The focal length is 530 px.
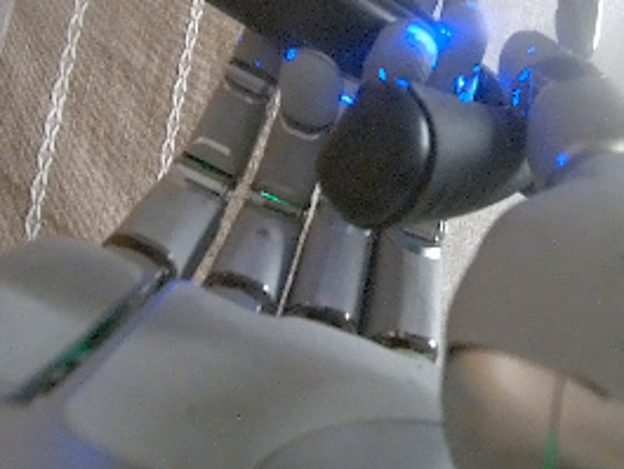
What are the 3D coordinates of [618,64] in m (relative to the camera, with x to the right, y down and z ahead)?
(0.442, -0.226, 0.703)

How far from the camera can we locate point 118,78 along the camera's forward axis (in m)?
0.544

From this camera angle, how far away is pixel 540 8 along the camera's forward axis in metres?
0.670

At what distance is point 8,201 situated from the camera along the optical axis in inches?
20.55

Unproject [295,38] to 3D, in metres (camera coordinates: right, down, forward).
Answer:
(-0.004, -0.044, 0.126)

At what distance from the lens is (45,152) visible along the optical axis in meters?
0.529

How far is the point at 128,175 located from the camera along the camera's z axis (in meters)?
0.550

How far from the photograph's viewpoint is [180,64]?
557mm

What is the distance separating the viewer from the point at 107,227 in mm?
547

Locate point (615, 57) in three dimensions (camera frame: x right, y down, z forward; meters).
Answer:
(0.438, -0.235, 0.701)

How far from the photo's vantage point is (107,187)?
545 mm

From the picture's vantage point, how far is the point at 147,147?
55.4 cm
